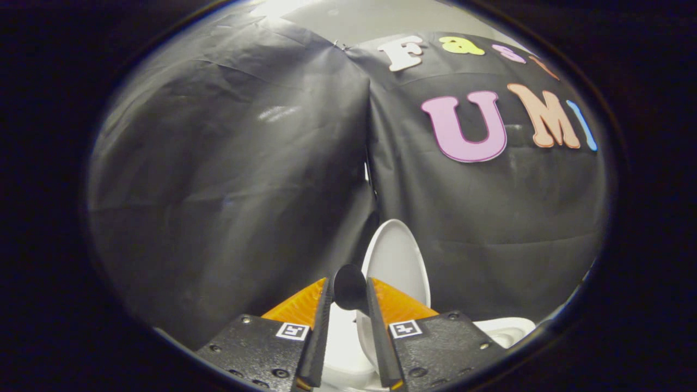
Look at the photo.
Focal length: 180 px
the surface at [427, 140] to the surface at [230, 299] straight line: 0.725 m
spatial distance the surface at [374, 142] to the surface at [229, 298]: 0.646 m
point-to-point distance the surface at [327, 164]–the surface at [238, 95]: 0.317 m
sensor-to-surface at [238, 95] distance: 0.275 m
shallower of the surface at [229, 298] and the surface at [427, 140]: The surface at [229, 298]
